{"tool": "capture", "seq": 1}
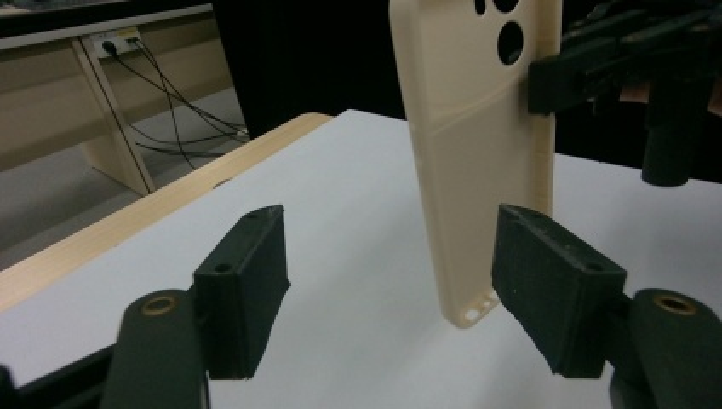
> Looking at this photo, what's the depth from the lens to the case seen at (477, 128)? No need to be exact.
16 cm
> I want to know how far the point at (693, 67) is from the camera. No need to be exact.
15 cm
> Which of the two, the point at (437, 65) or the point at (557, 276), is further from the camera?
the point at (437, 65)
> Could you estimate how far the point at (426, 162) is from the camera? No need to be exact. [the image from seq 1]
15 cm
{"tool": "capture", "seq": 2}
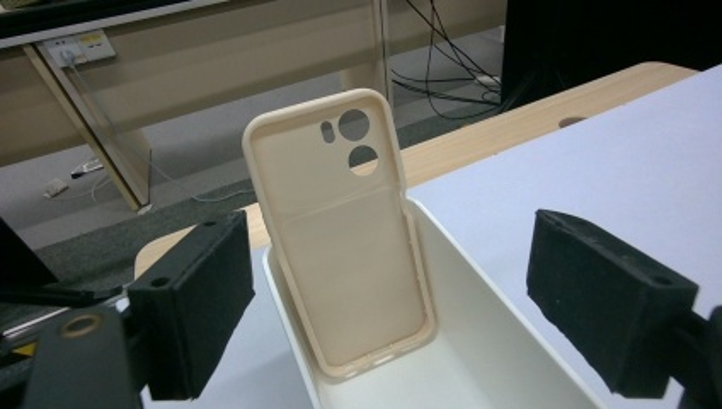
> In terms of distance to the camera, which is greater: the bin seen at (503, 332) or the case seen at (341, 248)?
the case
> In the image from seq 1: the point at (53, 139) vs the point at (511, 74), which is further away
the point at (53, 139)
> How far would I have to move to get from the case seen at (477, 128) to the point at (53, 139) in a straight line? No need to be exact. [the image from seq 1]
169 cm
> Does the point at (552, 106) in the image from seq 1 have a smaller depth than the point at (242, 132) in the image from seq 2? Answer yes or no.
yes
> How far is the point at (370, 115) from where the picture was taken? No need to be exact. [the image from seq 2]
21 cm
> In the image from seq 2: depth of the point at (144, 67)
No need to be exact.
129 cm
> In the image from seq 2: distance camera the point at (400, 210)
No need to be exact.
23 cm
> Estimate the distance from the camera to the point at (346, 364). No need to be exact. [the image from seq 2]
24 cm
